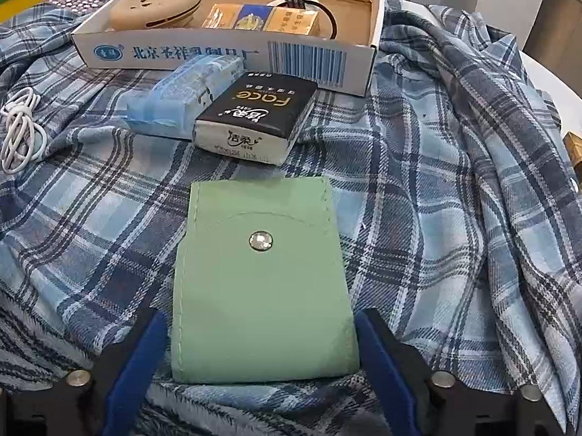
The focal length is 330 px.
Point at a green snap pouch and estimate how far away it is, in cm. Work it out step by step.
Position in the image: (261, 272)
Opposite edges: (173, 283), (345, 277)
Span in pixels = √((345 - 173)² + (283 - 277)²) = 172 px
True span ≈ 7.0 cm
Depth = focal length · true span / span in pixels = 330 · 7.0 / 172 = 13.4 cm
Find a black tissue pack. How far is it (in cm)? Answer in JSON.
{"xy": [256, 118], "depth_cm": 14.6}
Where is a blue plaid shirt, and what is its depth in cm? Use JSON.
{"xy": [448, 198], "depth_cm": 14.9}
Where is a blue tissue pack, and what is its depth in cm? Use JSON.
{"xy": [187, 96], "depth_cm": 15.3}
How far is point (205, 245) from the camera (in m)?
0.138
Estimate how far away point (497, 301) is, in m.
0.112
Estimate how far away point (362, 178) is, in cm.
15.4
